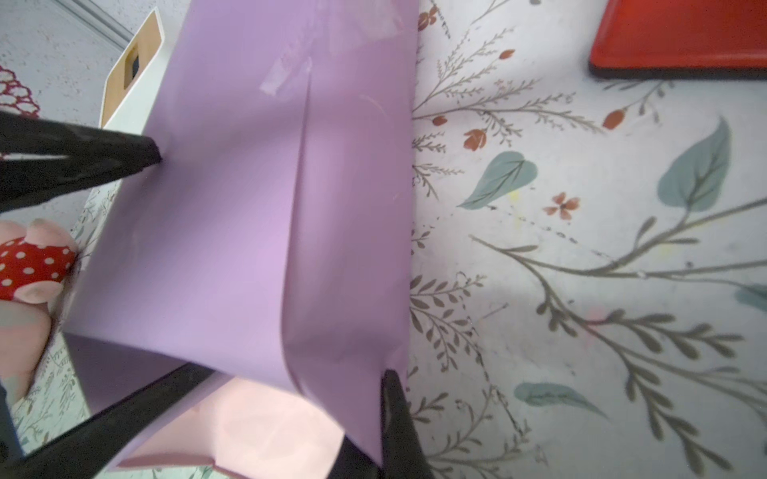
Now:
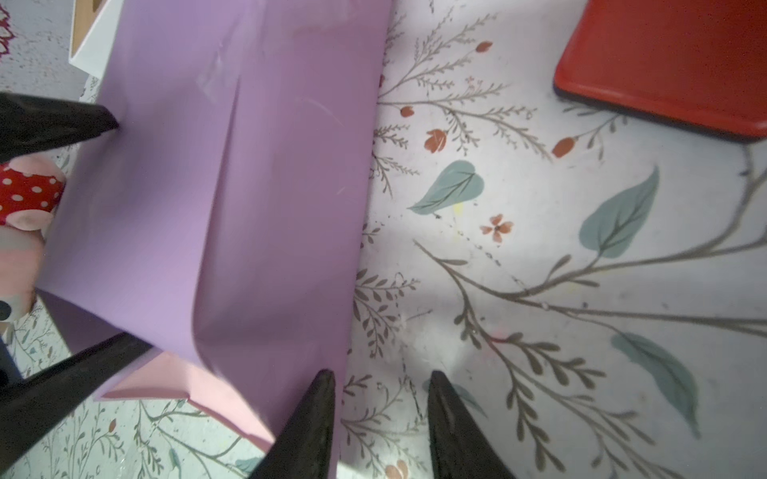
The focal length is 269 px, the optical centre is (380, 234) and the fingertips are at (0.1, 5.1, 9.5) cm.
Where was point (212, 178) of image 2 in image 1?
[290, 173]
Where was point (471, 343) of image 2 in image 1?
[564, 332]
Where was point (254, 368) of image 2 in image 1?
[342, 382]
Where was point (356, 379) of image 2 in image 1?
[429, 400]
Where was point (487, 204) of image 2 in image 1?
[545, 185]
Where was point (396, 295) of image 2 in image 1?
[461, 296]
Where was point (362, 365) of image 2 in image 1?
[433, 383]
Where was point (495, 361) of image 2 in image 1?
[599, 347]
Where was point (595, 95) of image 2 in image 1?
[639, 63]
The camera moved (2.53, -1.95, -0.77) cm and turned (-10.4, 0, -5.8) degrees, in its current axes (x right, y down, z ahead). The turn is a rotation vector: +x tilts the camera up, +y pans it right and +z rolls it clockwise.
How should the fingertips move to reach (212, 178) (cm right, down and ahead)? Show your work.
Same point in image 1: (290, 173)
Lens distortion: small
With the camera's turn undone = (290, 173) rotated by (10.4, 0, 5.8) degrees = (294, 109)
Disparity in x = 294 − 212 = 82 px
Pixels from centre = 294 − 380 = -86 px
Depth = (focal length × move right − pixels from centre × move ahead) / disparity = (269 × 2.53 − (-86) × (-0.77)) / 82 = (680.57 − 66.22) / 82 = 614.35 / 82 = 7.5 cm
Right of the camera = (x − centre x) × depth / focal length = (212 − 380) × 7.5 / 269 = -4.7 cm
Down from the camera = (y − centre y) × depth / focal length = (178 − 234) × 7.5 / 269 = -1.6 cm
From the fingertips = (right, down, depth) − fingertips = (-4.7, -1.6, 7.5) − (0.1, 5.1, 9.5) = (-4.8, -6.7, -2.0) cm
Would closing now pinch that exact spot? no
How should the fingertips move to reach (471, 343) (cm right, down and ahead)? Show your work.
Same point in image 1: (564, 332)
Lens distortion: small
With the camera's turn undone = (564, 332) rotated by (10.4, 0, 5.8) degrees = (546, 296)
Disparity in x = 546 − 471 = 75 px
Pixels from centre = 546 − 380 = 166 px
Depth = (focal length × move right − pixels from centre × move ahead) / disparity = (269 × 2.53 − 166 × (-0.77)) / 75 = (680.57 − (-127.82)) / 75 = 808.39 / 75 = 10.8 cm
Right of the camera ≈ 3.7 cm
Down from the camera ≈ 4.1 cm
From the fingertips = (right, down, depth) − fingertips = (3.7, 4.1, 10.8) − (0.1, 5.1, 9.5) = (3.6, -1.0, 1.3) cm
Would closing now pinch that exact spot? no
